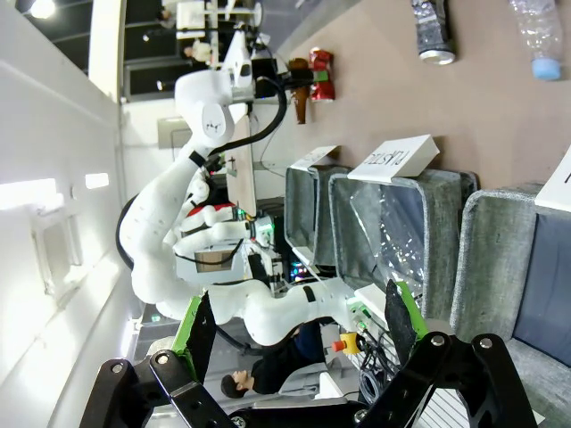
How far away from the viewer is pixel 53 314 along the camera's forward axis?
228.3 centimetres

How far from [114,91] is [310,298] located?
17.944 ft

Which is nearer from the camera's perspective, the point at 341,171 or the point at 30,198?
the point at 341,171

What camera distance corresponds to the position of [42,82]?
236.7 cm

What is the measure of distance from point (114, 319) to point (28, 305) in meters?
2.058

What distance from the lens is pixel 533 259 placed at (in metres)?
0.296

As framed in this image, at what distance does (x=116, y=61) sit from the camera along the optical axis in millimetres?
4700

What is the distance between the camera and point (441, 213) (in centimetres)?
36.5

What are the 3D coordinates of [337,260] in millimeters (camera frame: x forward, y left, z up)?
(652, -105, -83)

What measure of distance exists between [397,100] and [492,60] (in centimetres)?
22.0

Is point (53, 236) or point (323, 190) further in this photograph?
point (53, 236)

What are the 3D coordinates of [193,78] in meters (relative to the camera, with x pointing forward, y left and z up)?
(0.648, 0.202, 0.309)

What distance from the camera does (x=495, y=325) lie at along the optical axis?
33.4 cm

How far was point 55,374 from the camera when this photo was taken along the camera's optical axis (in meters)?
2.013

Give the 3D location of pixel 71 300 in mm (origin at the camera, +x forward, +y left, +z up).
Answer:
(2707, 2147, -814)

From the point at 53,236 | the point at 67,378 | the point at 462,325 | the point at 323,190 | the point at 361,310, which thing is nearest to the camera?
the point at 462,325

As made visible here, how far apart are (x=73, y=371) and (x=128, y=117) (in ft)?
14.872

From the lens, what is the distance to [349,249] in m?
0.650

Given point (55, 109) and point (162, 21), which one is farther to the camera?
point (162, 21)

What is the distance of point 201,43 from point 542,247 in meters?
5.929

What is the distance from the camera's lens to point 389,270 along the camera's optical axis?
0.604m

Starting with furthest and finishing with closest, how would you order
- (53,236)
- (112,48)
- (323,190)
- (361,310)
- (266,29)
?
(112,48), (266,29), (53,236), (361,310), (323,190)

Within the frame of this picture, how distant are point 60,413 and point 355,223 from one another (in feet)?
9.213
